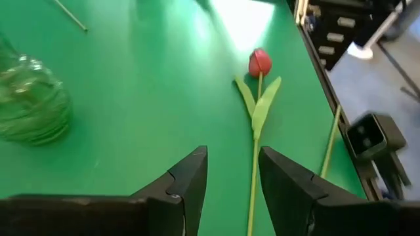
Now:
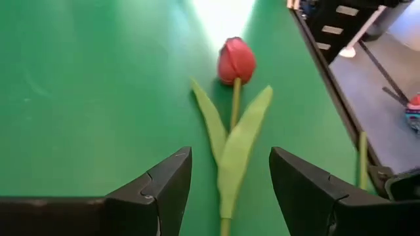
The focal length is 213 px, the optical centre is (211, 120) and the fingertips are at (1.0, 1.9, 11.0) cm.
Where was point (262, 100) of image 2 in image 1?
[275, 84]
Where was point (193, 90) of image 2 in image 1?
[234, 80]
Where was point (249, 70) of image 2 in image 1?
[268, 68]
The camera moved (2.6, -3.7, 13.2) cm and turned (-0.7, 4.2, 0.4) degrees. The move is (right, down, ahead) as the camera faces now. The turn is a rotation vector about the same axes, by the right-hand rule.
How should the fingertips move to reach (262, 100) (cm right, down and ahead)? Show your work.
Match in image 1: (275, 84)
Lens distortion: small
Without the rotation = (275, 84) rotated by (0.7, -4.2, -0.4) degrees = (258, 82)
Disparity in y = 82 − 100 = -18 px
Pixels from centre = 82 − 120 = -38 px
Depth = (focal length × move down − pixels from centre × move ahead) ÷ disparity = (213 × (-3.7) − (-38) × 13.2) ÷ (-18) = (-788.1 − (-501.6)) ÷ (-18) = -286.5 ÷ (-18) = 15.9 cm
Right of the camera = (x − centre x) × depth ÷ focal length = (262 − 211) × 15.9 ÷ 213 = 3.8 cm
Down from the camera = (y − centre y) × depth ÷ focal length = (100 − 120) × 15.9 ÷ 213 = -1.5 cm
Offset = (right, down, depth) − fingertips = (3.8, -1.5, 15.9) − (1.0, 1.9, 11.0) = (2.8, -3.4, 4.9) cm
Between the fingers? no
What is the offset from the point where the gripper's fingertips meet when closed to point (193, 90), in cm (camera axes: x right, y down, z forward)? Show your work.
Match in image 1: (234, 80)
Lens distortion: small
Without the rotation = (234, 80) rotated by (0.7, -4.2, -0.4) degrees = (218, 77)
Disparity in x = 218 − 193 = 25 px
Pixels from centre = 218 − 211 = 7 px
Depth = (focal length × move right − pixels from centre × move ahead) ÷ disparity = (213 × 2.6 − 7 × 13.2) ÷ 25 = (553.8 − 92.4) ÷ 25 = 461.4 ÷ 25 = 18.5 cm
Right of the camera = (x − centre x) × depth ÷ focal length = (193 − 211) × 18.5 ÷ 213 = -1.6 cm
Down from the camera = (y − centre y) × depth ÷ focal length = (90 − 120) × 18.5 ÷ 213 = -2.6 cm
Offset = (right, down, depth) − fingertips = (-1.6, -2.6, 18.5) − (1.0, 1.9, 11.0) = (-2.6, -4.5, 7.5) cm
Between the fingers? no
